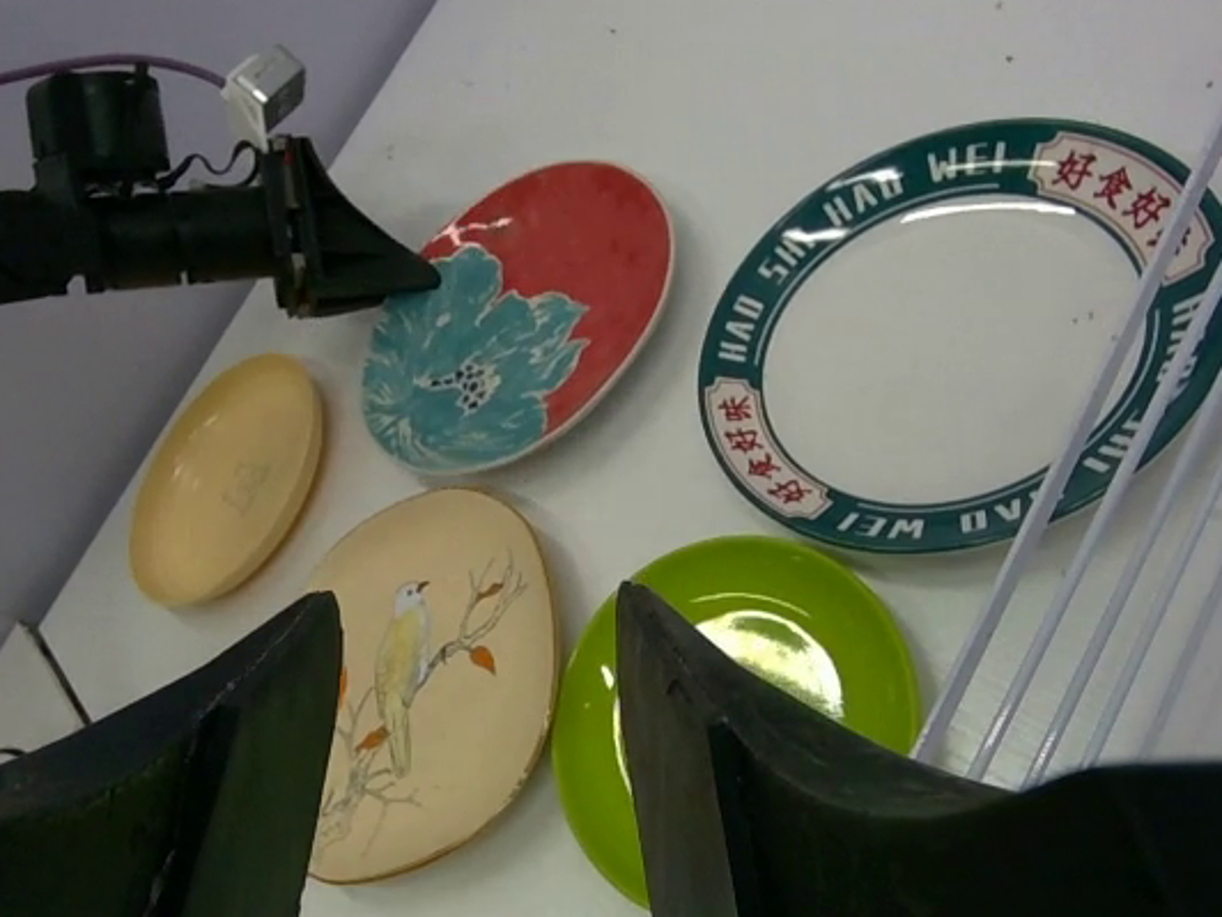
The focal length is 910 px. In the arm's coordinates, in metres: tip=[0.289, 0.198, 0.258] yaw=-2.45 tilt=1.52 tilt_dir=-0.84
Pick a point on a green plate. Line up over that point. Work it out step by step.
Green plate: at (784, 607)
Where the gripper would land: (899, 878)
Error right in the picture ≈ -0.017 m
Error up in the picture ≈ 0.104 m
Picture right, in the arm's axes = (cos(yaw), sin(yaw)) = (cos(-2.45), sin(-2.45)) = (-0.770, -0.638)
Picture up, in the arm's axes = (-sin(yaw), cos(yaw)) = (0.638, -0.770)
Move = error right × picture right + error up × picture up = -0.017 × (-0.770, -0.638) + 0.104 × (0.638, -0.770) = (0.079, -0.069) m
Target = tip + move = (0.289, 0.198) + (0.079, -0.069) = (0.368, 0.129) m
Distance to move = √(0.079² + (-0.069)²) = 0.105 m
Lined up already (within 0.02 m)? 0.105 ≥ 0.02, so no
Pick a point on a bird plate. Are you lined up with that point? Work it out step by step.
Bird plate: at (437, 580)
Where the gripper would land: (899, 878)
Error right in the picture ≈ -0.196 m
Error up in the picture ≈ 0.176 m
Picture right, in the arm's axes = (cos(yaw), sin(yaw)) = (cos(-2.45), sin(-2.45)) = (-0.770, -0.638)
Picture up, in the arm's axes = (-sin(yaw), cos(yaw)) = (0.638, -0.770)
Move = error right × picture right + error up × picture up = -0.196 × (-0.770, -0.638) + 0.176 × (0.638, -0.770) = (0.263, -0.010) m
Target = tip + move = (0.289, 0.198) + (0.263, -0.010) = (0.552, 0.188) m
Distance to move = √(0.263² + (-0.010)²) = 0.263 m
Lined up (within 0.02 m)? 0.263 ≥ 0.02, so no
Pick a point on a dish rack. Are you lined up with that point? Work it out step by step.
Dish rack: at (1145, 690)
Where the gripper would land: (899, 878)
Error right in the picture ≈ 0.089 m
Error up in the picture ≈ 0.043 m
Picture right, in the arm's axes = (cos(yaw), sin(yaw)) = (cos(-2.45), sin(-2.45)) = (-0.770, -0.638)
Picture up, in the arm's axes = (-sin(yaw), cos(yaw)) = (0.638, -0.770)
Move = error right × picture right + error up × picture up = 0.089 × (-0.770, -0.638) + 0.043 × (0.638, -0.770) = (-0.041, -0.090) m
Target = tip + move = (0.289, 0.198) + (-0.041, -0.090) = (0.248, 0.108) m
Distance to move = √((-0.041)² + (-0.090)²) = 0.099 m
Lined up (within 0.02 m)? 0.099 ≥ 0.02, so no
